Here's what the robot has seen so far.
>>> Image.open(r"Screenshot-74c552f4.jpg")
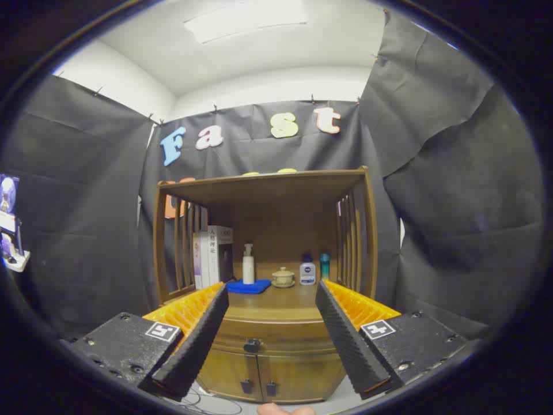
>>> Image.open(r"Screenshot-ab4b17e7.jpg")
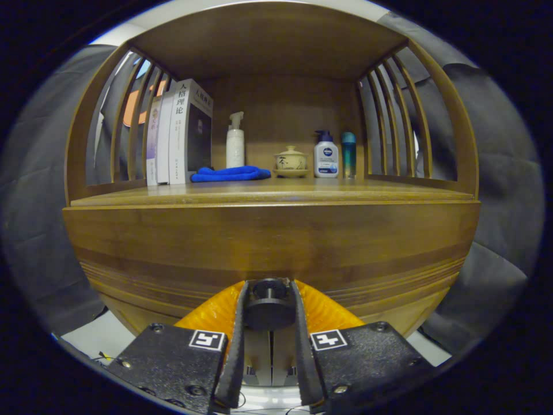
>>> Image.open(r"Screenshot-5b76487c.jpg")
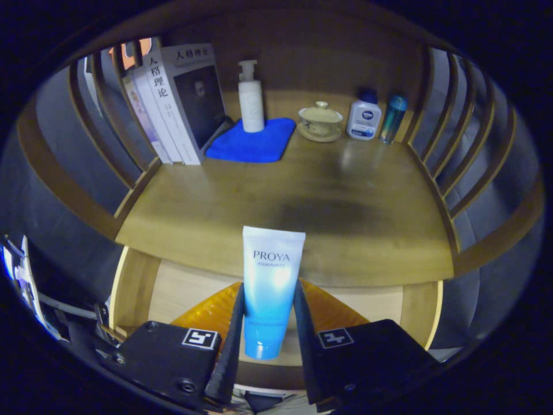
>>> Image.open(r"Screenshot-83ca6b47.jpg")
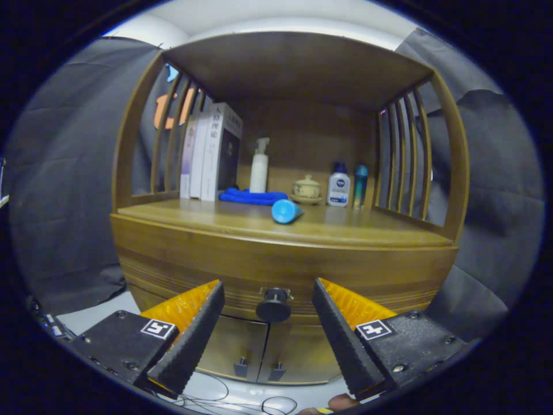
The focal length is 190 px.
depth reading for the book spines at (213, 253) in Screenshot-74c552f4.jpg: 57.6 cm
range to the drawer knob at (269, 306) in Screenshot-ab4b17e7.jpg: 9.8 cm
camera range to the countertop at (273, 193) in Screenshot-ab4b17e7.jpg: 12.6 cm
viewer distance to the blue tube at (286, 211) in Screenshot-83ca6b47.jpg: 23.7 cm
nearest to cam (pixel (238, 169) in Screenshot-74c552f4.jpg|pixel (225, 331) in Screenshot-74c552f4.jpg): Pixel (225, 331) in Screenshot-74c552f4.jpg
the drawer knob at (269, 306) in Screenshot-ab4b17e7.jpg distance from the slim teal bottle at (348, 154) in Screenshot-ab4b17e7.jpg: 46.4 cm
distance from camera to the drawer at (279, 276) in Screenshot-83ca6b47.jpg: 19.4 cm
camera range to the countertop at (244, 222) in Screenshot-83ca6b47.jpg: 23.7 cm
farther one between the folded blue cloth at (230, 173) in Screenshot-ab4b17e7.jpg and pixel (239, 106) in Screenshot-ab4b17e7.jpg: Pixel (239, 106) in Screenshot-ab4b17e7.jpg
